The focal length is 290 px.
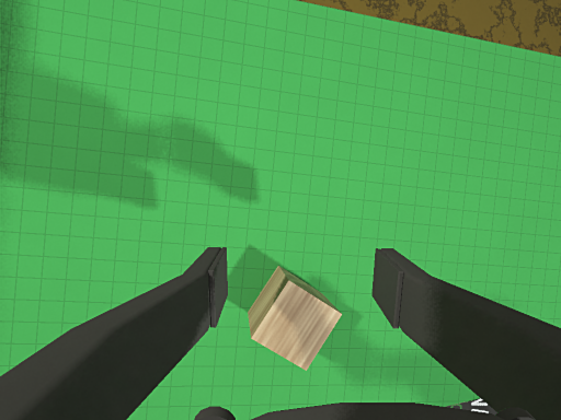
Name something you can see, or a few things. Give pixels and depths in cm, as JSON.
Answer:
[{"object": "block", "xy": [292, 318], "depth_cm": 18.1}]

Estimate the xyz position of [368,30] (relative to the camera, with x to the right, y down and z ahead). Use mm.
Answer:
(69, -141, 228)

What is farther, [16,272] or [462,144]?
[462,144]

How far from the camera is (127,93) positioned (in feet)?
0.66

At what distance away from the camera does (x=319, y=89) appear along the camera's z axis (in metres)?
0.22

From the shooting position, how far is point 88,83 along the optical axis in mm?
197

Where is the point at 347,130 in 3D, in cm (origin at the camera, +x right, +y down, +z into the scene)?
(5.3, -6.2, 22.7)

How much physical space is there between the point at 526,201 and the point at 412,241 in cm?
11.4

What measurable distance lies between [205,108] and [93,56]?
0.262 feet

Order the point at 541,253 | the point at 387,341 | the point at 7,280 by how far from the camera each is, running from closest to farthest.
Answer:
the point at 7,280 < the point at 387,341 < the point at 541,253

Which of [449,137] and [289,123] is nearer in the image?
[289,123]

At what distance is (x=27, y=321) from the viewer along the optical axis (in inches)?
7.70

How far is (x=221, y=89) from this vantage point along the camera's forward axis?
211 millimetres

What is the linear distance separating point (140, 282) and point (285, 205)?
11.8 cm

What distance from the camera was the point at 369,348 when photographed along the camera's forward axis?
23.6cm

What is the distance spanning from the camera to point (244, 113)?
0.21 metres

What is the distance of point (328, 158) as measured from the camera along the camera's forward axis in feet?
0.74

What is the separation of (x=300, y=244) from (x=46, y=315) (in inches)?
7.18
